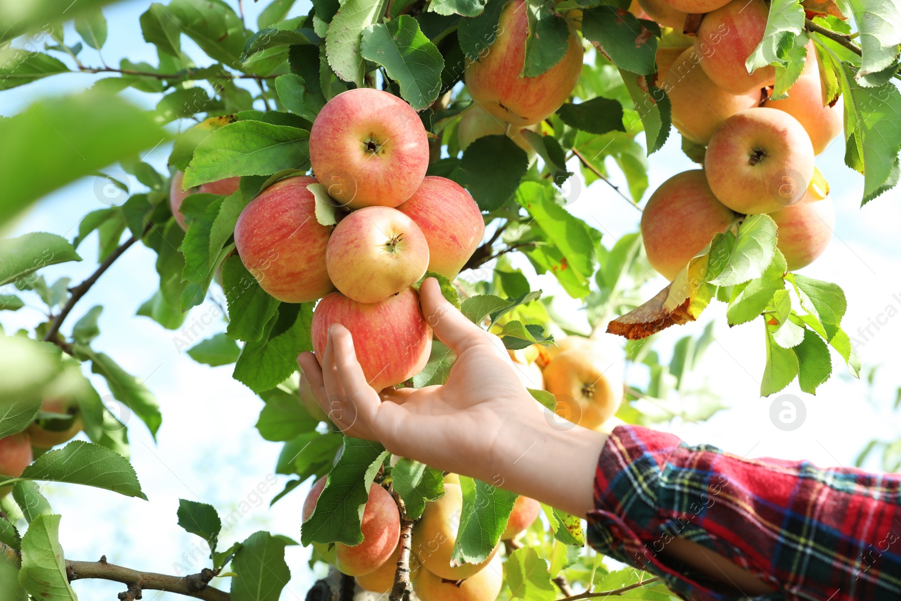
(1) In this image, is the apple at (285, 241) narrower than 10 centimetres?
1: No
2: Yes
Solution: 2
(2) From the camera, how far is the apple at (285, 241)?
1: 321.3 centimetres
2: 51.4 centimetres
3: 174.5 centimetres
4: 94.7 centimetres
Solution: 2
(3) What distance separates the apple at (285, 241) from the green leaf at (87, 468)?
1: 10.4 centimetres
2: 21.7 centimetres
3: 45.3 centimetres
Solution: 2
